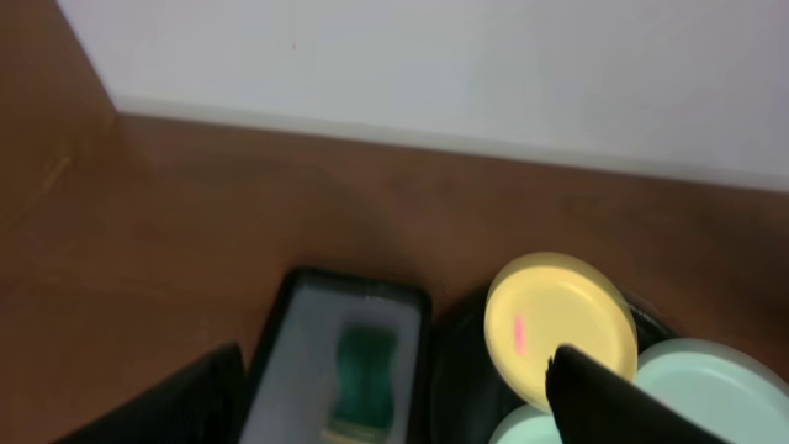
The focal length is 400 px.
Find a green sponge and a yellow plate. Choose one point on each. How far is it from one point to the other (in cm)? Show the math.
Green sponge: at (363, 412), depth ≈ 43.5 cm
Yellow plate: at (557, 306), depth ≈ 52.3 cm
Difference across the image ≈ 26.6 cm
Depth difference = 52.3 - 43.5 = 8.8 cm
Straight-line distance = sqrt(difference across the image^2 + depth difference^2) = sqrt(26.6^2 + 8.8^2) = 28.0 cm
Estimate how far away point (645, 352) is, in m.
0.499
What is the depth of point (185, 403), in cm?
6.9
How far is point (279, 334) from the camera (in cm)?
48.3
